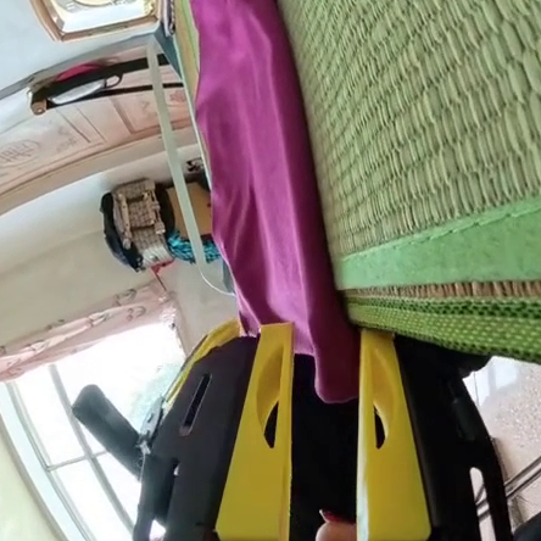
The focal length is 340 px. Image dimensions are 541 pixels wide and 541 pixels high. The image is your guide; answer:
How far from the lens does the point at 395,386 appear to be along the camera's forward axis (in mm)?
82

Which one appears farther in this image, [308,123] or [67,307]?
[67,307]

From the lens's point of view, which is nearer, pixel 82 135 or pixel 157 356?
pixel 82 135

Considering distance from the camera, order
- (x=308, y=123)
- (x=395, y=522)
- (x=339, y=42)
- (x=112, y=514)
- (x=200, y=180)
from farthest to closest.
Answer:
(x=112, y=514) > (x=200, y=180) > (x=308, y=123) > (x=339, y=42) > (x=395, y=522)

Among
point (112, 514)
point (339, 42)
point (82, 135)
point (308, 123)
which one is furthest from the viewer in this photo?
point (112, 514)

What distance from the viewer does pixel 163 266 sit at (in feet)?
7.360

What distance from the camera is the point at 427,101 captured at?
0.197 feet

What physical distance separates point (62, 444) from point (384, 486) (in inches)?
121.83

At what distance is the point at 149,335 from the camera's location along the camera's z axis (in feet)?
7.638

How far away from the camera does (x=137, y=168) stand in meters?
1.606

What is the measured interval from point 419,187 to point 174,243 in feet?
6.038

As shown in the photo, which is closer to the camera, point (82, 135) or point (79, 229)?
point (82, 135)

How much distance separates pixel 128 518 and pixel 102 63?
10.391 ft

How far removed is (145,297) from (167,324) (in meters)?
0.243

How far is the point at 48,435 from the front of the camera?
2.260 metres

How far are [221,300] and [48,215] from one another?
1202 mm

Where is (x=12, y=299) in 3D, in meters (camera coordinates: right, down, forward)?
(-1.847, 0.112, 2.091)

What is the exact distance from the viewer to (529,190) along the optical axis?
0.132 feet

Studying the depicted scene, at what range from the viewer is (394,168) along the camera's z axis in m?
0.076

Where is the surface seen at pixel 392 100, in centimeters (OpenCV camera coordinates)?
(2.6, -4.0, 7.2)

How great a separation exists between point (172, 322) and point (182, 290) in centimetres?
21.9

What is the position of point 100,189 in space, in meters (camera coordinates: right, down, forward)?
(-0.874, -0.439, 1.670)

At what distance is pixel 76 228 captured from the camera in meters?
2.022
